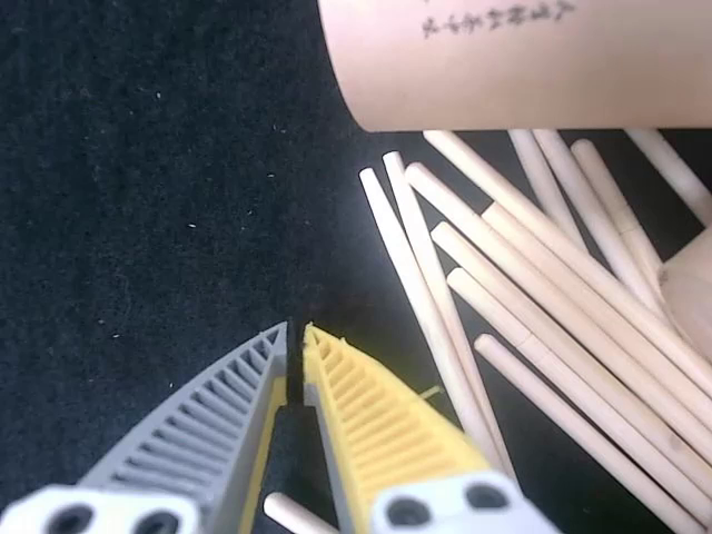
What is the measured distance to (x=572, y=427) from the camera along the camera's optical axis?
0.12 meters

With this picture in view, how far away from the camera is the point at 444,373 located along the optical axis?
0.411 ft

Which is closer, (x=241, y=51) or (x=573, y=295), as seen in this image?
(x=573, y=295)

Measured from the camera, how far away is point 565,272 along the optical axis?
12.4cm

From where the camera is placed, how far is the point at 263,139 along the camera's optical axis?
0.465 feet

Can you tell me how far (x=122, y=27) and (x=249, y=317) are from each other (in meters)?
0.09

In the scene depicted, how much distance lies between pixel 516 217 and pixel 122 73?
0.386 feet

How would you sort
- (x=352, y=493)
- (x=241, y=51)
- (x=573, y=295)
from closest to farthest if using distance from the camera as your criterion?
(x=352, y=493)
(x=573, y=295)
(x=241, y=51)

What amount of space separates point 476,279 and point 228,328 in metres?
0.07

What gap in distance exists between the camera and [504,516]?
0.07 m

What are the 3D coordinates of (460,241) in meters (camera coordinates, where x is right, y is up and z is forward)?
(0.029, 0.005, 0.127)

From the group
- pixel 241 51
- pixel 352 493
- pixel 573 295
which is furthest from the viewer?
pixel 241 51

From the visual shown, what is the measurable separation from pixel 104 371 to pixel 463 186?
0.359 ft

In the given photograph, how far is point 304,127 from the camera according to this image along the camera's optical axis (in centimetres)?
14.1

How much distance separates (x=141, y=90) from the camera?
14.7 cm

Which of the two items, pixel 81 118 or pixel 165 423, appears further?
pixel 81 118

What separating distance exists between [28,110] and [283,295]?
9.4cm

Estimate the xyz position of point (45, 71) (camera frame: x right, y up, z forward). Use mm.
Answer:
(-88, 56, 150)

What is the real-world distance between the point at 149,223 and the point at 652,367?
0.14m

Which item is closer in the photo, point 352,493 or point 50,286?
point 352,493

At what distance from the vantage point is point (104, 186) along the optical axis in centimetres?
14.5

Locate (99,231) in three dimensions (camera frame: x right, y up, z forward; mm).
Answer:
(-69, 8, 143)

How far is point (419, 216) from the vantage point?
0.428 ft
